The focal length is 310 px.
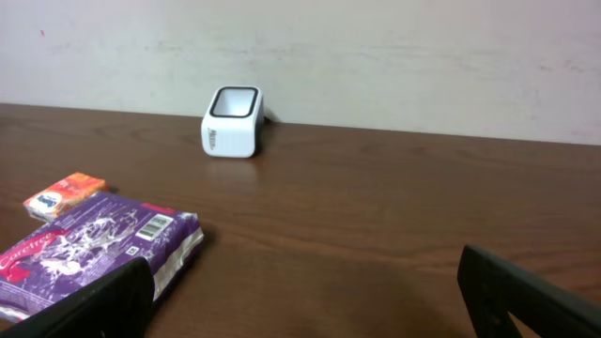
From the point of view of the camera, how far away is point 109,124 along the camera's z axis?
0.629m

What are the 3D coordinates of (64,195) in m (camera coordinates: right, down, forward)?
(-0.283, 0.034, 0.365)

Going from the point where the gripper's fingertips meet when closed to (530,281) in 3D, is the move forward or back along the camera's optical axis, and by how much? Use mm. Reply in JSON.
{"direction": "back", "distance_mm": 26}

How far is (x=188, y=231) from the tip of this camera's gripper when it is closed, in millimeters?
222

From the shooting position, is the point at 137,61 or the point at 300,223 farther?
the point at 137,61

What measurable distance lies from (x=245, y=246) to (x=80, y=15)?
0.595m

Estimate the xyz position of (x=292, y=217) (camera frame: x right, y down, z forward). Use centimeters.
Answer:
(-0.6, 6.1, 37.3)

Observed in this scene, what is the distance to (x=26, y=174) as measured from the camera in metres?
0.465

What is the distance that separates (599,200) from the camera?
392 mm

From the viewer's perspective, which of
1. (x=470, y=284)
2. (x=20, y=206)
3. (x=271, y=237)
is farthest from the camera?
(x=20, y=206)

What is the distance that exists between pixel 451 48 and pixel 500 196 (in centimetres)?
25.6

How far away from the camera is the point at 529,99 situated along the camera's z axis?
51.6 cm

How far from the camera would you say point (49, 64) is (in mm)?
661

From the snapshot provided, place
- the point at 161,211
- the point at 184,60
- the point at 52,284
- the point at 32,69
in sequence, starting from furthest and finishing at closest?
the point at 32,69
the point at 184,60
the point at 161,211
the point at 52,284

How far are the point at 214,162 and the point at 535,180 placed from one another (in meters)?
0.479

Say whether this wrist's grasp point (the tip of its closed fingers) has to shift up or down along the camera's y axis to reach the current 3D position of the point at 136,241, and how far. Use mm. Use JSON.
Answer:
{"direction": "down", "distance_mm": 28}

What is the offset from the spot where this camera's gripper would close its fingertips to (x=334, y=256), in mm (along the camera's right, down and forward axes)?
(39, 58, 223)

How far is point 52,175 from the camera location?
1.514 feet

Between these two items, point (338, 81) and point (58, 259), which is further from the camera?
point (338, 81)

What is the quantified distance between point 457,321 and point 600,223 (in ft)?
0.821

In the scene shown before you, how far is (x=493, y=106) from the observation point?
533mm

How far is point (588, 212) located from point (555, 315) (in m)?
0.438

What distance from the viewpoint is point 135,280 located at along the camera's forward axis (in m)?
0.086

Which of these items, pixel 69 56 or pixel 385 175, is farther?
pixel 69 56

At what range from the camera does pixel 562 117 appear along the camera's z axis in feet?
1.708

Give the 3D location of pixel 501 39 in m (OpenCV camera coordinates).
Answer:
(0.325, -0.204, 0.481)

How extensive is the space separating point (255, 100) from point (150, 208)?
265 millimetres
